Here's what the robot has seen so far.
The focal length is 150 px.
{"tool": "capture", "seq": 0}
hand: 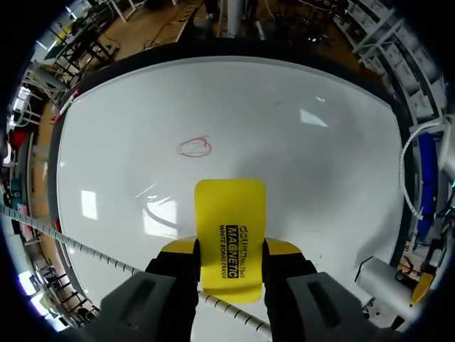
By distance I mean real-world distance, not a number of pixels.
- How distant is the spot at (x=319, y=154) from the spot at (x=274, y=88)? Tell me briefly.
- Roughly 113 millimetres in a straight line.
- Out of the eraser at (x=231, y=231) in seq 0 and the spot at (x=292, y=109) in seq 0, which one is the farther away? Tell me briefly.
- The spot at (x=292, y=109) in seq 0, I'd say.
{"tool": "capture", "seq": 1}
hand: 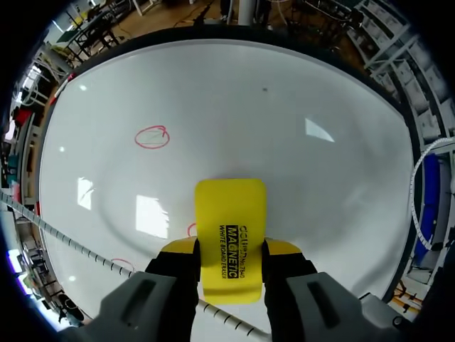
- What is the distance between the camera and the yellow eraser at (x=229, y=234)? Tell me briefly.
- Estimated at 89 millimetres.
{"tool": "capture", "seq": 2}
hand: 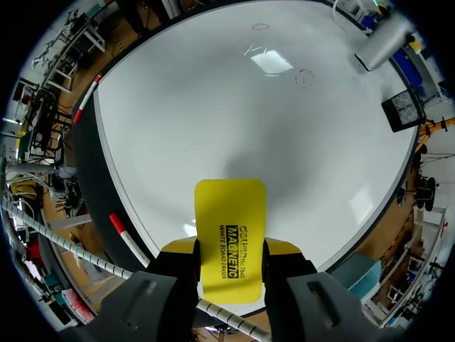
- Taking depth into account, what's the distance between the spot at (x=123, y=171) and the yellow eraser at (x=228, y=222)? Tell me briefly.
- Looks like 199 millimetres.
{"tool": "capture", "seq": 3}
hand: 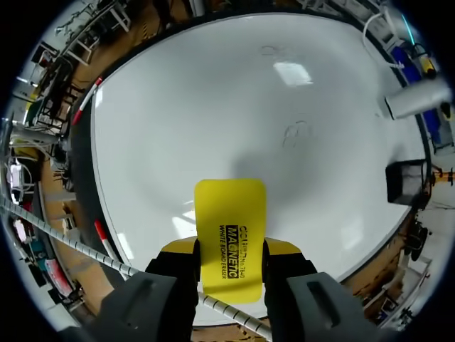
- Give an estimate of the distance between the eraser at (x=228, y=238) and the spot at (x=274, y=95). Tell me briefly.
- 193 millimetres
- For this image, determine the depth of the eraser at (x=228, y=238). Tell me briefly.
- 93 millimetres.
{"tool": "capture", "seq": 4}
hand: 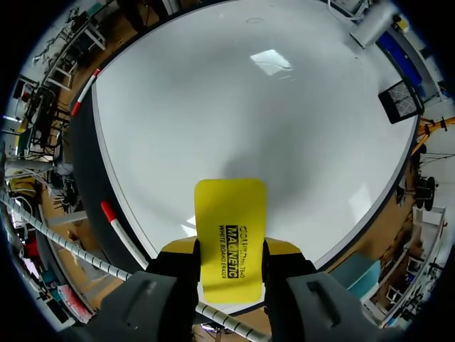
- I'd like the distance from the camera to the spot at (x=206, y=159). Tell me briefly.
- Roughly 177 millimetres from the viewpoint.
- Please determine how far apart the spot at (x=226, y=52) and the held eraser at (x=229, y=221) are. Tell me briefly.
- Around 244 millimetres.
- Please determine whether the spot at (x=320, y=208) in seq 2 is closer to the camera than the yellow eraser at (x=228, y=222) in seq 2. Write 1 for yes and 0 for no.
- 0
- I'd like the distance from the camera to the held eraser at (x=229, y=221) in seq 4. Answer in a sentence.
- That's 94 millimetres.
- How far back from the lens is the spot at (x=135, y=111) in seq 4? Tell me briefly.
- Roughly 186 millimetres from the viewpoint.
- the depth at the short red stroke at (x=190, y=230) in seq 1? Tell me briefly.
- 125 millimetres from the camera.
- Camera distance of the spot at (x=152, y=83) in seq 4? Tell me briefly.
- 187 millimetres or so.
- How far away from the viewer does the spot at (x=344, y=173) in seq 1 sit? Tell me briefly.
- About 132 millimetres from the camera.
